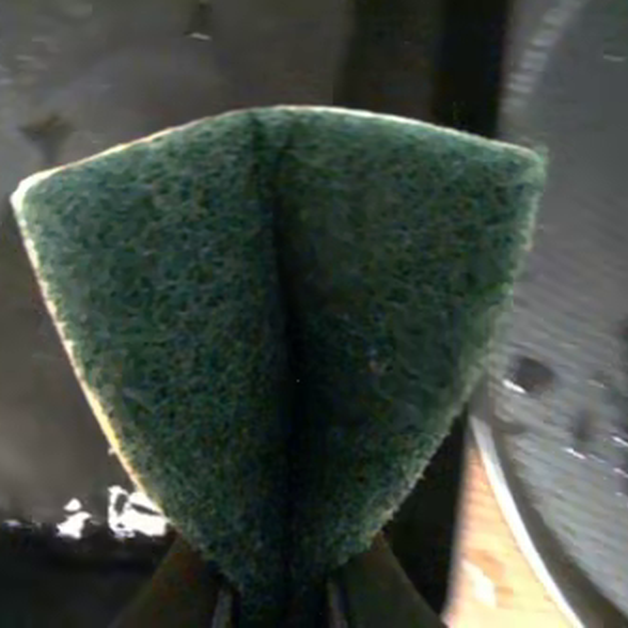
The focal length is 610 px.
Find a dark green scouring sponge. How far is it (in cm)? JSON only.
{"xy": [279, 249], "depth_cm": 7.8}
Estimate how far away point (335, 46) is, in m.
0.213
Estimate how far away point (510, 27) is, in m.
0.181
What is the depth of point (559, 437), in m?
0.220
